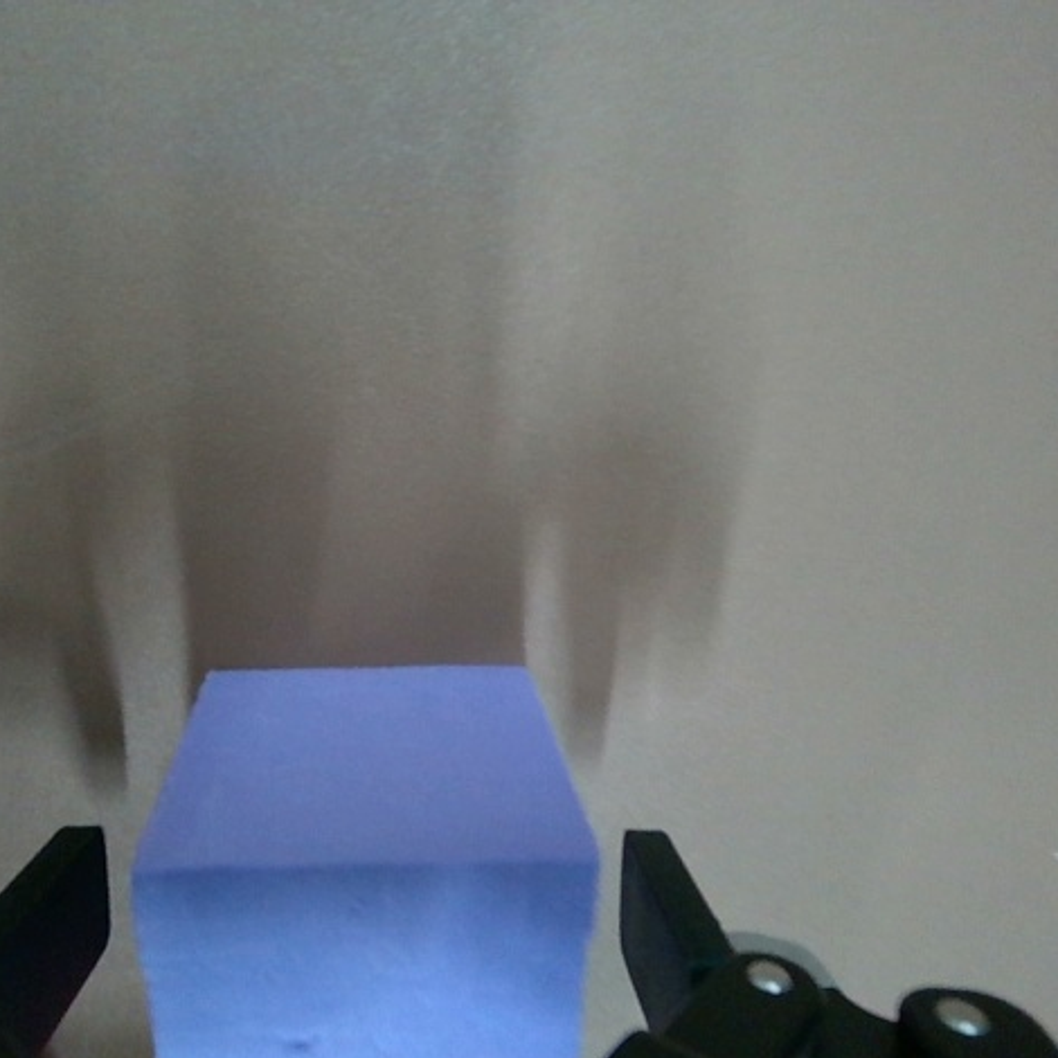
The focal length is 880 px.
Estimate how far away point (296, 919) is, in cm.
10.5
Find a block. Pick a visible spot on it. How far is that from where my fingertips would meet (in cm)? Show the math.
Where the fingertips would meet: pixel (364, 879), depth ≈ 16.4 cm
Block: pixel (363, 876), depth ≈ 10.5 cm
Forward = object depth − fingertip depth = 10.5 − 16.4 = -5.9 cm
Right of the fingertips ≈ 0.4 cm
Down from the fingertips ≈ -2.3 cm
Distance = √(forward² + right² + down²) = √((-5.9)² + 0.4² + (-2.3)²) = 6.3 cm
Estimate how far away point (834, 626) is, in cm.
16.7
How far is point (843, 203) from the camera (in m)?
0.144
